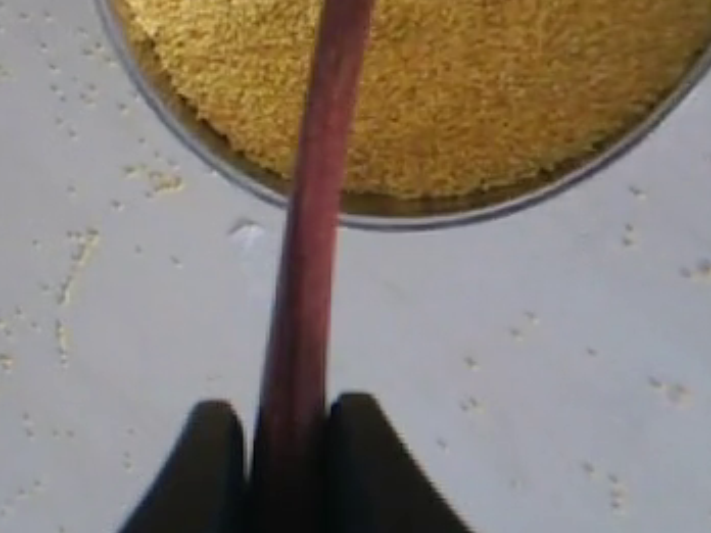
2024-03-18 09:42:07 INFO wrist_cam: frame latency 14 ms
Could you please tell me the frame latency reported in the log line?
14 ms

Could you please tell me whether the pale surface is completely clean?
No, it isn't.

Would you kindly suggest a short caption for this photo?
Gripper holding a stick over yellow grains

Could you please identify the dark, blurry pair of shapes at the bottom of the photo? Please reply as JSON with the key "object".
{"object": "gripper fingers"}

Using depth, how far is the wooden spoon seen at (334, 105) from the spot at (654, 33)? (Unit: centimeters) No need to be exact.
I get 11 cm.

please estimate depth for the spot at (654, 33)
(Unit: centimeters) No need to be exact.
Roughly 20 cm.

